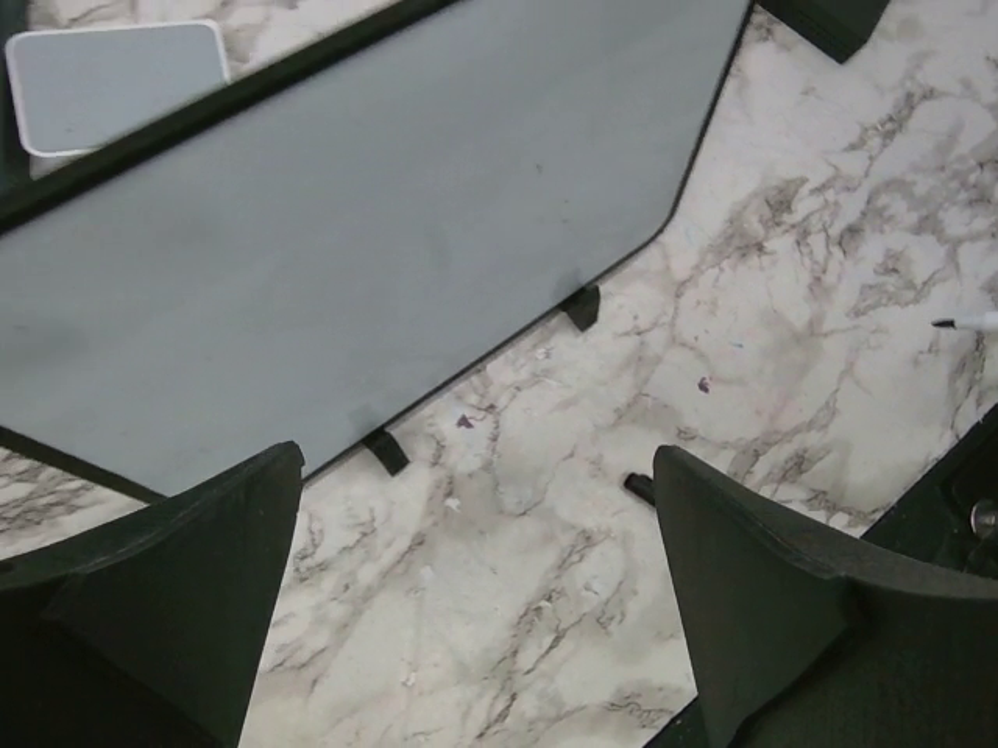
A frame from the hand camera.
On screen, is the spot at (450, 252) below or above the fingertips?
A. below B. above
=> B. above
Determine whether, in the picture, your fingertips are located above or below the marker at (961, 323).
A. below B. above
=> A. below
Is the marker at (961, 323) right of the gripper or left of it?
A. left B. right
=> B. right
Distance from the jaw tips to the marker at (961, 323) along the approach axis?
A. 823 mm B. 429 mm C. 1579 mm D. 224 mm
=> D. 224 mm
